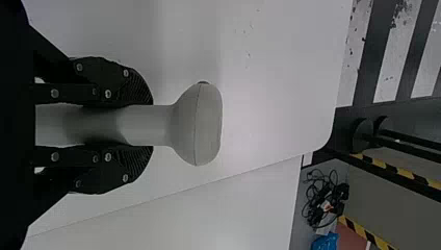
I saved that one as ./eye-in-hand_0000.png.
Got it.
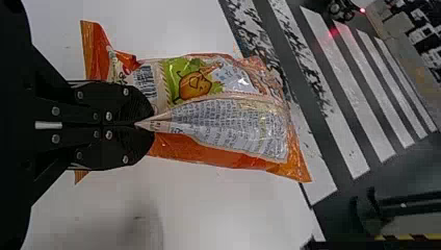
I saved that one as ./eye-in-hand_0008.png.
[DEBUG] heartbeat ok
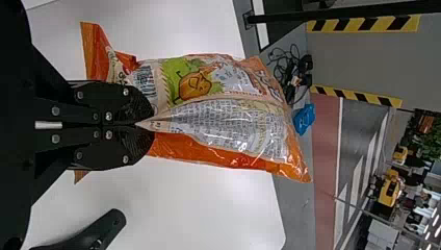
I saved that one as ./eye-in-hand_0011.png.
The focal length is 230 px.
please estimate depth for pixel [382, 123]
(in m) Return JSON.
{"estimate_m": 5.71}
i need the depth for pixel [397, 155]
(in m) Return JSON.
{"estimate_m": 8.33}
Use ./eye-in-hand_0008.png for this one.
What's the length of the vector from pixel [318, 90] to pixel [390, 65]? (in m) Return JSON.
{"estimate_m": 3.45}
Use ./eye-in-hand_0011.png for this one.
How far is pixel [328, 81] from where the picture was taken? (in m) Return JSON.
{"estimate_m": 2.14}
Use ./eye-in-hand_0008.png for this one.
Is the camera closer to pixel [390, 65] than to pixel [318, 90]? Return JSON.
{"estimate": false}
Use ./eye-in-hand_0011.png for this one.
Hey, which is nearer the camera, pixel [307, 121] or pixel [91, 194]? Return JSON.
{"estimate": "pixel [91, 194]"}
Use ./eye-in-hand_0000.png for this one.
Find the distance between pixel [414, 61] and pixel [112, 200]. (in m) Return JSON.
{"estimate_m": 2.85}
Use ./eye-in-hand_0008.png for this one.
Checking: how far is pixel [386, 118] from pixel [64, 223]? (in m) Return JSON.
{"estimate_m": 3.83}
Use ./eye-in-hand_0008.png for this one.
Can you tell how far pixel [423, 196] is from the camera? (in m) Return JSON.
{"estimate_m": 1.87}
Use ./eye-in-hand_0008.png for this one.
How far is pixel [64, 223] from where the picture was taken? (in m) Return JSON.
{"estimate_m": 0.24}
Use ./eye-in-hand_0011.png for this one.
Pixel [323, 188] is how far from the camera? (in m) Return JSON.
{"estimate_m": 3.66}
